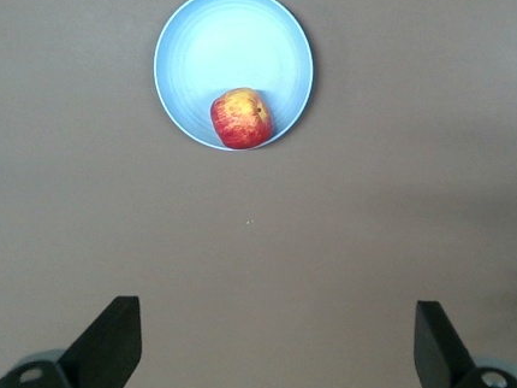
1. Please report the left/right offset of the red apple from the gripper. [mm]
67 millimetres to the left, more or less.
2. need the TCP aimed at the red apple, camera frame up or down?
Head up to aim at the red apple.
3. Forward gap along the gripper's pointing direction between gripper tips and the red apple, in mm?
Roughly 380 millimetres ahead of the tips.
